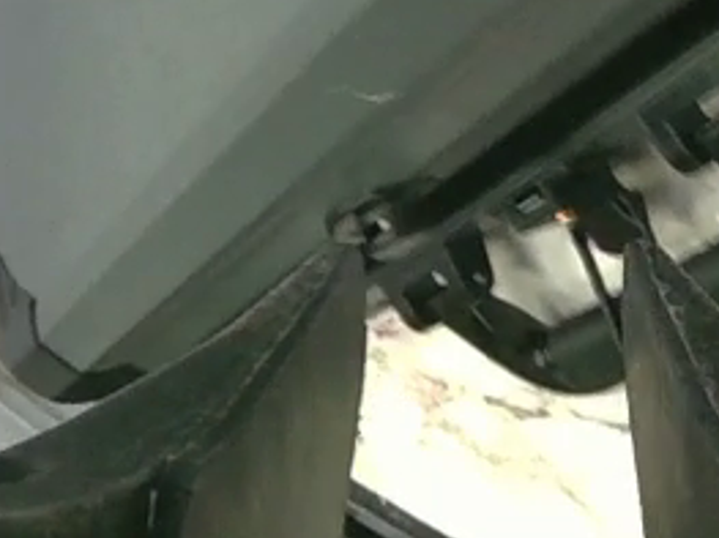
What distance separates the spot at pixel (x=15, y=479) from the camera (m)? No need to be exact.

0.08

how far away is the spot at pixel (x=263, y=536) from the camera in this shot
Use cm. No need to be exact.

9

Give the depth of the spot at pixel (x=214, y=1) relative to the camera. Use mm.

236

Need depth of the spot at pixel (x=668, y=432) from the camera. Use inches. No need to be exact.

4

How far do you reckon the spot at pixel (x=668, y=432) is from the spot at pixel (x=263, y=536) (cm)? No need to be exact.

3

